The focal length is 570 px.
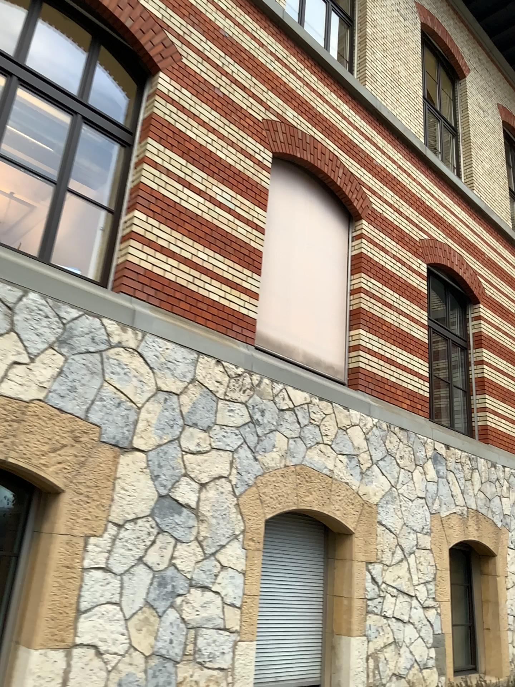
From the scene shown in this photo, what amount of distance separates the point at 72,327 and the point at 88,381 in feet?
1.34

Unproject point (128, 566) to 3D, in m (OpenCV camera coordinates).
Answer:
(-0.92, 1.65, 4.10)

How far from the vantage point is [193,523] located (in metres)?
4.55

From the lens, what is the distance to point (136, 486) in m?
4.27

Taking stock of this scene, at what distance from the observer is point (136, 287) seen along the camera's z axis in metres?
4.96

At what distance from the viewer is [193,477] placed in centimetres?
465

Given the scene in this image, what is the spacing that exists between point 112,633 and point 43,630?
50 cm

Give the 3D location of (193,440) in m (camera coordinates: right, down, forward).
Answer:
(-0.53, 0.86, 4.73)

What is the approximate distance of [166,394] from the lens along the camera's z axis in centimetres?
464

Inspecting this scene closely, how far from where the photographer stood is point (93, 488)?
13.2 ft

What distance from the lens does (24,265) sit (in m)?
4.11

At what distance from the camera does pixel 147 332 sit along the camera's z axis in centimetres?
464

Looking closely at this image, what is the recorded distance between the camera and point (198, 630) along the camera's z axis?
4.38m

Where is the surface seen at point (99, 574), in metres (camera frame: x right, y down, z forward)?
(-1.08, 1.64, 3.93)
